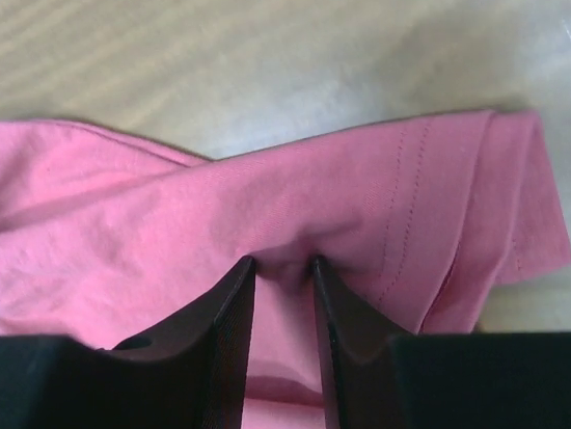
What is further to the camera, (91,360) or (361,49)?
(361,49)

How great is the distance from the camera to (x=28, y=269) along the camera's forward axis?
18.5cm

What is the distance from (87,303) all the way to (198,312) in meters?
0.13

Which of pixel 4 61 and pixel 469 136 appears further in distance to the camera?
pixel 4 61

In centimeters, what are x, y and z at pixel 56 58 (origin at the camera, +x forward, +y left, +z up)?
(17.7, 9.9, 6.7)

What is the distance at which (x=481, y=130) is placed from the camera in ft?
0.38

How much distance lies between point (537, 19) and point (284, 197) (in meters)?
0.09

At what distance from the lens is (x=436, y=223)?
4.99 inches

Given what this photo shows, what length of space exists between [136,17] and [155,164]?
0.186ft

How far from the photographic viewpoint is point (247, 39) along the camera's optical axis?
142 millimetres

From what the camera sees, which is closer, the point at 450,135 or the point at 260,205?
the point at 450,135

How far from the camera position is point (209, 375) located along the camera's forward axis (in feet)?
0.26

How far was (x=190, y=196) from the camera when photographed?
0.15 meters

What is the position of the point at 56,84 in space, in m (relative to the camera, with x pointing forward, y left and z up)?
(0.181, 0.101, 0.057)

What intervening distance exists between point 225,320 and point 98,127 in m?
0.12

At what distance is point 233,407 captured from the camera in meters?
0.10

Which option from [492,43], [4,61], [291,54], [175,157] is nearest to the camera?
[492,43]

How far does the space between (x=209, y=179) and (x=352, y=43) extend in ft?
0.22

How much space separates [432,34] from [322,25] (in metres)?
0.04

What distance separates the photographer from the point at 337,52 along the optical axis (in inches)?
5.15

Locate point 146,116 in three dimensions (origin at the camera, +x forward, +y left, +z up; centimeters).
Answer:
(16.7, 5.6, 4.0)

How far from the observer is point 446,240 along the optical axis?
12.6cm

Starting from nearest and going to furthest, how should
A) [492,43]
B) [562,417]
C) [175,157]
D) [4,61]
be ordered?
1. [562,417]
2. [492,43]
3. [175,157]
4. [4,61]
